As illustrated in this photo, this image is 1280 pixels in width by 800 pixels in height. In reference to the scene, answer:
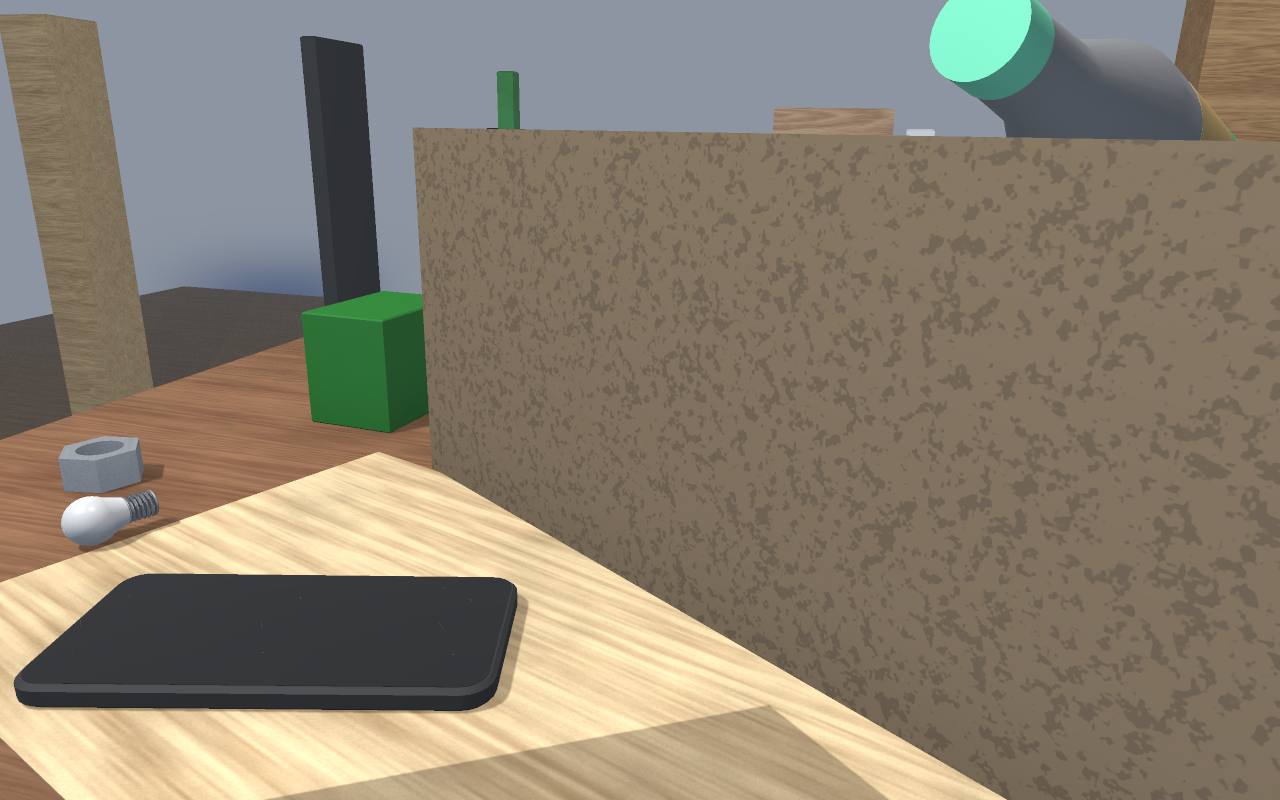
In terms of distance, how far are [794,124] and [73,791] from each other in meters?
1.563

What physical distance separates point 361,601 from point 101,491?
192 mm

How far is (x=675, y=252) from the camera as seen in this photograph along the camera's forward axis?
0.285 meters

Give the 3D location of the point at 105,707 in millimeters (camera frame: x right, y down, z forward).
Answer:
(-161, 93, 258)

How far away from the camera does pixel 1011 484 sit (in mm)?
212

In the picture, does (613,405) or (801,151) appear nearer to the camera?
(801,151)

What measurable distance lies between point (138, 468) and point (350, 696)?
237mm

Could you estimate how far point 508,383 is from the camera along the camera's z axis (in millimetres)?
377

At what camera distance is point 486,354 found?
386 millimetres

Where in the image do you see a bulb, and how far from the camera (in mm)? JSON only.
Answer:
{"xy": [105, 516], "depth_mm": 353}

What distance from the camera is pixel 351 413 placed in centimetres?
50.3

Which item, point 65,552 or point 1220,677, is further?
point 65,552

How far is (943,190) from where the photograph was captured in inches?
8.32

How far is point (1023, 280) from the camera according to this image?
0.659 feet

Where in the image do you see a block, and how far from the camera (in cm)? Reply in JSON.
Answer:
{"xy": [367, 361], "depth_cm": 48.9}

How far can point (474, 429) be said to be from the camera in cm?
40.7

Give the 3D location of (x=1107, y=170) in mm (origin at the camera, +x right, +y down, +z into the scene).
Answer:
(100, -49, 183)

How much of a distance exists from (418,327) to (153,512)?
0.607 feet

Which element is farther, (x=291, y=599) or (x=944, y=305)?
(x=291, y=599)
